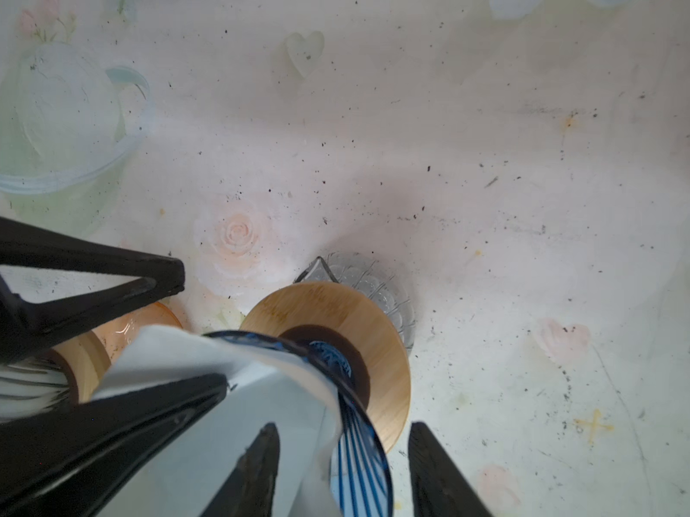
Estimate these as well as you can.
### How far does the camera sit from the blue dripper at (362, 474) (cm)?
9.5 cm

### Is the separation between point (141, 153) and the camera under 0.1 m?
no

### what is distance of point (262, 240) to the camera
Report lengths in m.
0.273 m

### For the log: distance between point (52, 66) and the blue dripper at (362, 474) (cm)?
46.5 cm

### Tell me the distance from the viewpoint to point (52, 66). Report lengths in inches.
12.5 in

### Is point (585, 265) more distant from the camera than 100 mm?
yes

